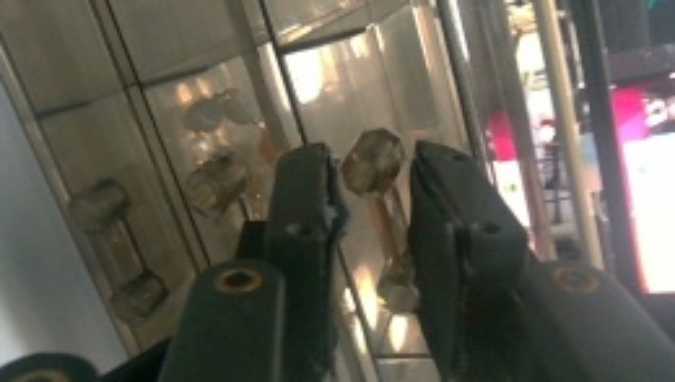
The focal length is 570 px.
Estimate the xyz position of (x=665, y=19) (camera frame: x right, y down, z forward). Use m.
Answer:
(0.820, -0.430, 1.400)

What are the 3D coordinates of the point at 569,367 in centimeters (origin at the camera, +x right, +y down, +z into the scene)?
(2.3, 1.8, 5.9)

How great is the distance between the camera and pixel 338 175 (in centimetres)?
9.1

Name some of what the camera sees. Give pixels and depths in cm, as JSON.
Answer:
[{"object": "box", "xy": [164, 42], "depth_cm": 11.4}, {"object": "brass-coloured knob", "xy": [375, 162], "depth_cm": 8.6}]

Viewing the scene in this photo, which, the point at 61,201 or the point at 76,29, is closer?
the point at 76,29

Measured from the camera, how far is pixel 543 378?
0.205 feet

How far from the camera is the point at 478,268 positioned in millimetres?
74

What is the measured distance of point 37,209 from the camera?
0.450 feet

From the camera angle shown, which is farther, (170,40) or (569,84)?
(569,84)

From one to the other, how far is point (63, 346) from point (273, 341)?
10.3 centimetres

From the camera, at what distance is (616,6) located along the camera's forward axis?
1421 millimetres

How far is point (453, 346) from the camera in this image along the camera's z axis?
8.0 centimetres

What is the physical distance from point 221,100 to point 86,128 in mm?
37

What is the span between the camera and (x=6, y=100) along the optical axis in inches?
5.19

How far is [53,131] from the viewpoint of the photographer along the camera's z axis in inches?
5.20

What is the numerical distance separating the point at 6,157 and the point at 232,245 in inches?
2.55

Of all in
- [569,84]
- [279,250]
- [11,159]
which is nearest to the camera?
[279,250]

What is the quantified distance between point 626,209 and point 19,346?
46.11 inches
